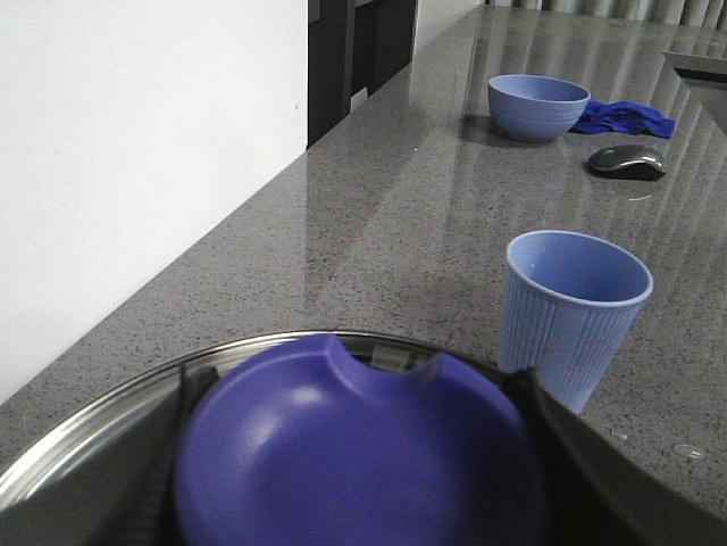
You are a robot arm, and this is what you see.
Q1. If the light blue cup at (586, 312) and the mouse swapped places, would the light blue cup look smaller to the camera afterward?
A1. Yes.

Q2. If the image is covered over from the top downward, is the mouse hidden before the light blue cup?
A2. Yes.

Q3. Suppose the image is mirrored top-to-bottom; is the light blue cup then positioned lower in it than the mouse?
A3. No.

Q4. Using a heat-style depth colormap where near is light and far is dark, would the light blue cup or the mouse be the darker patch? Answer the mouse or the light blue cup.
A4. The mouse.

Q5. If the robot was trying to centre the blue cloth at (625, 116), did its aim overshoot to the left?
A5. Yes.

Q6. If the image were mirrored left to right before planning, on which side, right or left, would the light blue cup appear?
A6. Left.

